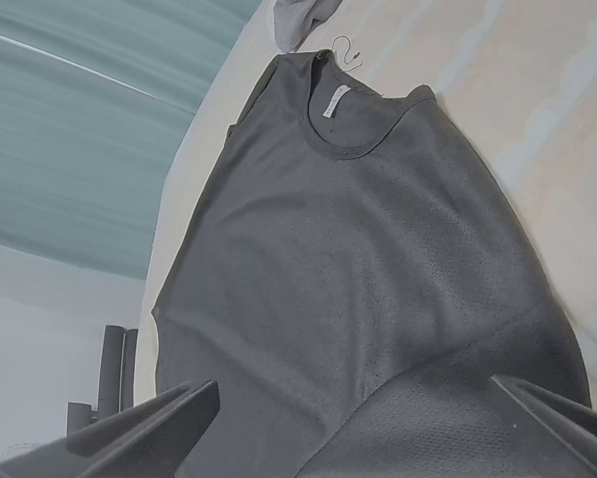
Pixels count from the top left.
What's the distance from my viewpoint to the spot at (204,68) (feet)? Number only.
4.9
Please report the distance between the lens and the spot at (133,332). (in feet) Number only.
7.2
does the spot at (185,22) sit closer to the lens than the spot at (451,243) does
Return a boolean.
false
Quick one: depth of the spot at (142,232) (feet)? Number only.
7.5
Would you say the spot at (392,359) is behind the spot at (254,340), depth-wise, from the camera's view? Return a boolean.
false
